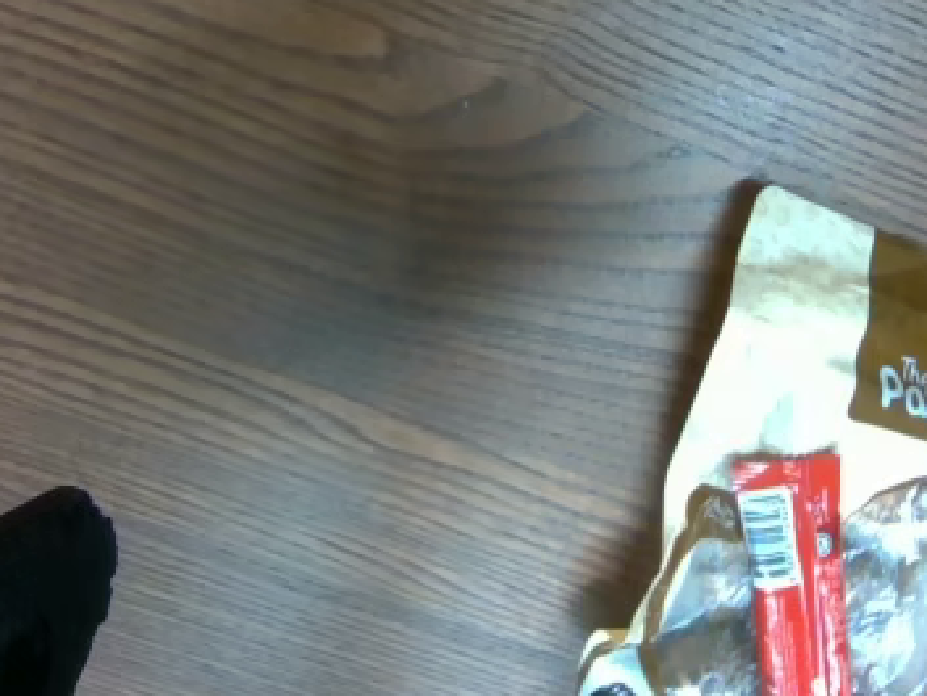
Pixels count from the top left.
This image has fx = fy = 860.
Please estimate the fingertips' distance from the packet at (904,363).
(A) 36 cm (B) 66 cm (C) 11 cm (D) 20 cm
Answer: (D)
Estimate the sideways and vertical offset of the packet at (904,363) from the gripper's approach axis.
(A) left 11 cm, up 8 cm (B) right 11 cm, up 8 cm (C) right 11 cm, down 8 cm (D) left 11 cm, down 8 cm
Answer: (C)
